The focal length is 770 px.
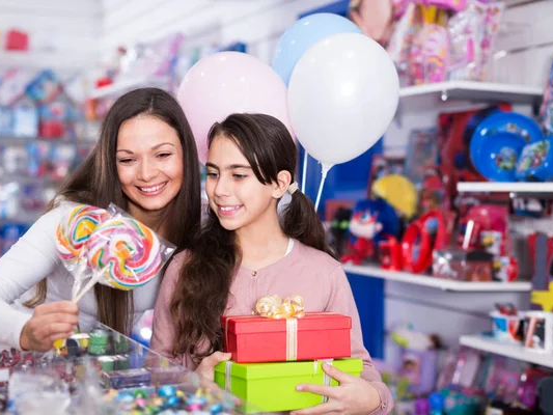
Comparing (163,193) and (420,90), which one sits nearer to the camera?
(163,193)

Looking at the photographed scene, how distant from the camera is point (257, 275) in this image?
6.96 ft

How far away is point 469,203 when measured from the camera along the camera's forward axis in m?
3.26

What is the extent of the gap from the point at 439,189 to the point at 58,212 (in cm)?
187

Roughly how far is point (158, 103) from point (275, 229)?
0.52 meters

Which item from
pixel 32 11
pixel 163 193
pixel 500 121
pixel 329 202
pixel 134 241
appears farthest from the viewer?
pixel 32 11

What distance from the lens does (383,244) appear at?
11.4 feet

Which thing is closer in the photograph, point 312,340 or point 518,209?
point 312,340

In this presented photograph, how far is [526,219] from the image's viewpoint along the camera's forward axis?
3.17m

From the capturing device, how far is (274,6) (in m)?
4.58

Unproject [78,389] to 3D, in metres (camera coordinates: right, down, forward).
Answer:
(-0.39, 0.35, 1.49)

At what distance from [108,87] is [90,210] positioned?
4.40m

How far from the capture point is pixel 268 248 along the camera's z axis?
7.15 feet

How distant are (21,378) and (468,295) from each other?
93.7 inches

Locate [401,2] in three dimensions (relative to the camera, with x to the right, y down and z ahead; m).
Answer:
(0.53, -0.87, 3.27)

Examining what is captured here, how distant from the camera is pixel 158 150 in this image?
87.1 inches

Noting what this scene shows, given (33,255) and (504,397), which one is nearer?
(33,255)

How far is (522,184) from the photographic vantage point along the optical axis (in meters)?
2.71

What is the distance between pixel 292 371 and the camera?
1.75m

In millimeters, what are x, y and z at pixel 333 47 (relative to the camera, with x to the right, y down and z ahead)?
(170, -477, 2292)

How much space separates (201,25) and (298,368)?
408cm

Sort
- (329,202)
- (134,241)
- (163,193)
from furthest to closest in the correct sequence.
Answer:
(329,202) > (163,193) > (134,241)

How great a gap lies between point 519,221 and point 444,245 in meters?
0.32
